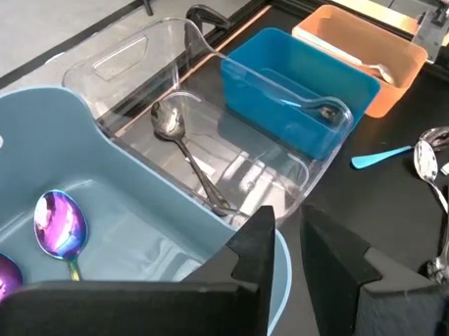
<question>What is the fingertip distance to the grey-blue bin at (1, 153)? I need it in centimeters.</question>
<answer>Around 27.8 centimeters.</answer>
<question>How far apart are the jaw tips and the silver spoon at (174, 130)? I need it in centimeters.</question>
<answer>Around 31.5 centimeters.</answer>
